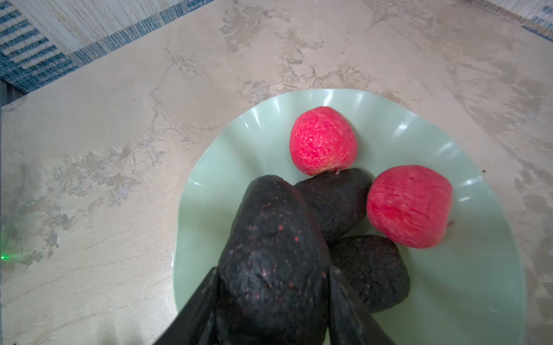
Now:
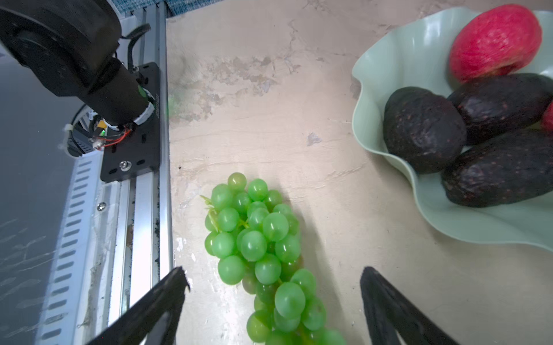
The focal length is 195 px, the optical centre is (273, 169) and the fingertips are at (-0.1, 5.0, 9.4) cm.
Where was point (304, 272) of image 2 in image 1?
out of view
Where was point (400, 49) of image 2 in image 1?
[241, 143]
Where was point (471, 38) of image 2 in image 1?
[295, 139]
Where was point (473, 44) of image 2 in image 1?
[297, 147]
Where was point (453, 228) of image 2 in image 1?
out of view
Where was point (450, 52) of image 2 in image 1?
[289, 142]
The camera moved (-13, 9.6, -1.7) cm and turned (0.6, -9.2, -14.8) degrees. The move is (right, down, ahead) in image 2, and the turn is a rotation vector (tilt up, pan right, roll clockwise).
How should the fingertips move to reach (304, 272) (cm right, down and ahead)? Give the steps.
In image 1: out of view, so can't triangulate
Estimated depth: about 13.4 cm
Right of the camera: about 2.1 cm
Down from the camera: about 6.6 cm
From the fingertips = (right, down, depth) - fingertips = (2.1, 6.6, 13.4) - (-0.1, 5.0, 9.4) = (2.2, 1.6, 4.0) cm
Between the fingers? no
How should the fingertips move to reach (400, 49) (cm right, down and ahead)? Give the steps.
In image 1: (241, 143)
Lens distortion: small
Corrected for the turn = (241, 143) rotated by (-0.6, 9.2, 14.8) degrees = (280, 142)
Parallax in x = 280 - 400 = -120 px
Pixels from centre = 280 - 273 = 7 px
Depth = (focal length * move right - pixels from centre * move ahead) / parallax = (195 * (-13) - 7 * (-1.7)) / (-120) = (-2535 - (-11.9)) / (-120) = -2523.1 / (-120) = 21.0 cm
Right of the camera: about 13.8 cm
Down from the camera: about -12.2 cm
From the fingertips = (right, down, depth) - fingertips = (13.8, -12.2, 21.0) - (-0.1, 5.0, 9.4) = (13.9, -17.2, 11.6) cm
Between the fingers? no
